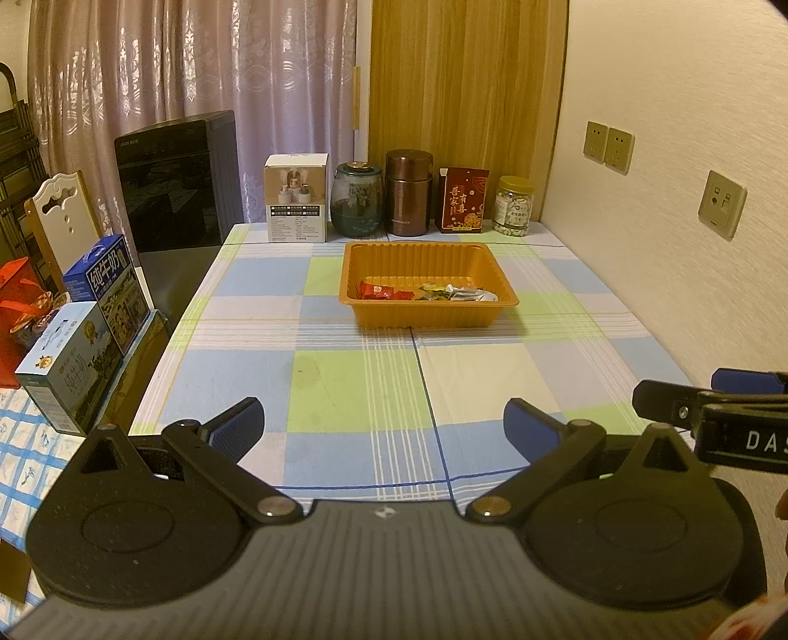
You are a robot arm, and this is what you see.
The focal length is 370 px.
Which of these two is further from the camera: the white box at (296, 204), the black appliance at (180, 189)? the black appliance
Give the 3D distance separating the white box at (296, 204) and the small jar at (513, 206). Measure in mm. 521 millimeters
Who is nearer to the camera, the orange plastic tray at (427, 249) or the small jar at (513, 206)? the orange plastic tray
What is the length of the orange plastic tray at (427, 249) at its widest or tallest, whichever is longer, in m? 0.276 meters
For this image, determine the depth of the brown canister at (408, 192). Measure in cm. 80.9 centimeters
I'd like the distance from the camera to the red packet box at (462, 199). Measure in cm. 83.6 centimeters
